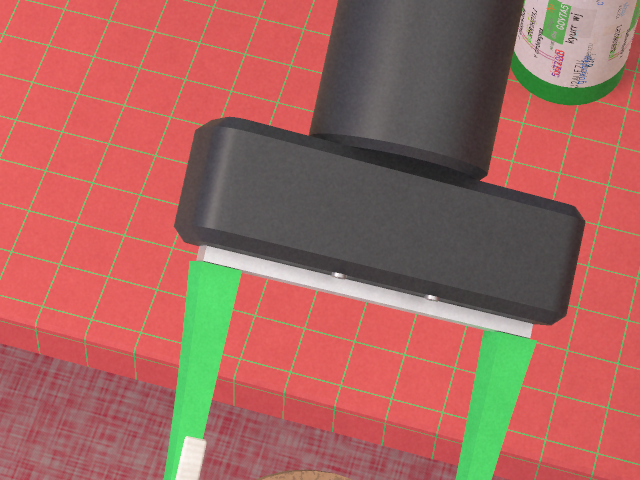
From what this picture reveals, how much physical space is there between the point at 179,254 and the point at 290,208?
31.5cm

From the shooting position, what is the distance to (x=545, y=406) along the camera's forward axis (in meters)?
0.942

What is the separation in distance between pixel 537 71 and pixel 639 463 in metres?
0.207

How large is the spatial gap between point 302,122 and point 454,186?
0.340m

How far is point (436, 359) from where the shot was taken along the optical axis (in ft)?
3.124

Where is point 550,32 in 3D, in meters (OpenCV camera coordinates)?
(0.110, -0.099, 0.989)

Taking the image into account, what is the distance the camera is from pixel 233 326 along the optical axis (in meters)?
0.957

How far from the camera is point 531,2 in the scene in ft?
3.237

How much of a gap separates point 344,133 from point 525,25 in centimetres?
34.7

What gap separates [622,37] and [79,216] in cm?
27.4

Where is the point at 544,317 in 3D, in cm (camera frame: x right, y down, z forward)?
(7.6, 2.6, 70.1)

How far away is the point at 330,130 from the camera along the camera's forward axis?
2.234 ft

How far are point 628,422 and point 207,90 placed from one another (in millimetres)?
266

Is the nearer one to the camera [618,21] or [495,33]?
[495,33]

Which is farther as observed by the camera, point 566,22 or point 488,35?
point 566,22

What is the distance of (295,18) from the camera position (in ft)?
3.457

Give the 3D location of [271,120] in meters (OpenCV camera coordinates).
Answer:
(-0.024, -0.059, 1.020)

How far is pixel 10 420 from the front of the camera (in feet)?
6.021

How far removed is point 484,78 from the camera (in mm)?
681

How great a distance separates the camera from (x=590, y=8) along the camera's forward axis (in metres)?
0.965
